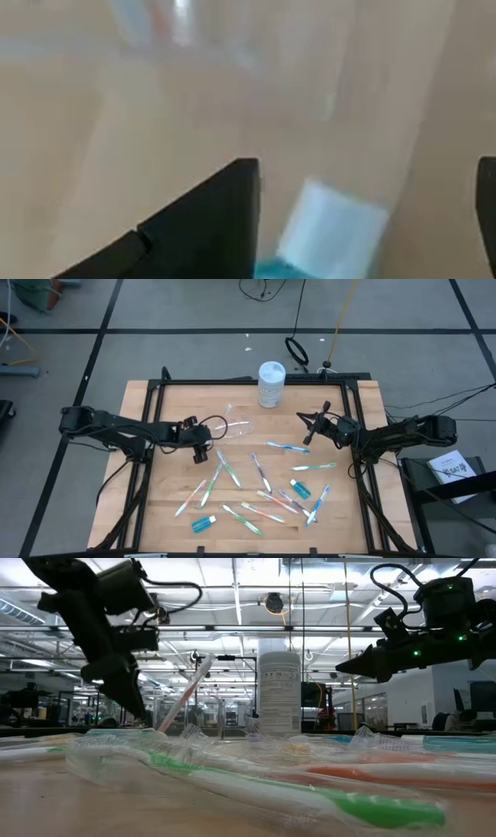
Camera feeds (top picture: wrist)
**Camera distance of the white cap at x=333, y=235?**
The depth is 15.3 cm.

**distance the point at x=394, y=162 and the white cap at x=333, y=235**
I get 2.5 cm.

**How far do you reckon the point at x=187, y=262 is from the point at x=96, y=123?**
Estimated: 11.8 cm.

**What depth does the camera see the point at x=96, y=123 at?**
Roughly 18.0 cm.

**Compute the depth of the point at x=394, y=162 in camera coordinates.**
That's 15.0 cm.

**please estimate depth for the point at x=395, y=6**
That's 15.2 cm.

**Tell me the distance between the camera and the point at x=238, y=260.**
9.2 cm from the camera.

